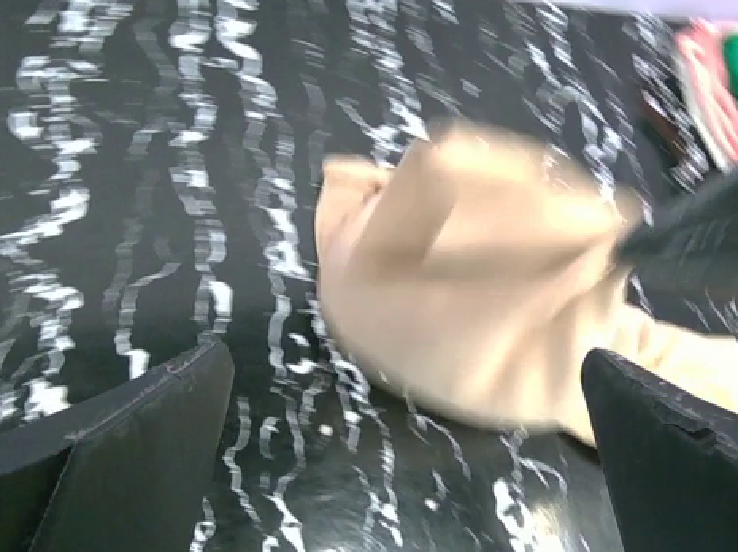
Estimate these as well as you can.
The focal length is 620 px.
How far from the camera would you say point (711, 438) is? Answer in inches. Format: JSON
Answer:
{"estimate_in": 3.5}
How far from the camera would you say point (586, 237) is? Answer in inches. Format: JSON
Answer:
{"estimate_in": 8.7}
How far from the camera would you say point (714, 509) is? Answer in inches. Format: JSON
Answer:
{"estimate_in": 3.3}
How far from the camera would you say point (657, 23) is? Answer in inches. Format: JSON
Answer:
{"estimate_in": 28.8}
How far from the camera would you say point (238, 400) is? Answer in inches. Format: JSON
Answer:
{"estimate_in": 16.8}
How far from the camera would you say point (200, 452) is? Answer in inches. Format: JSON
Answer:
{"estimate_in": 5.3}
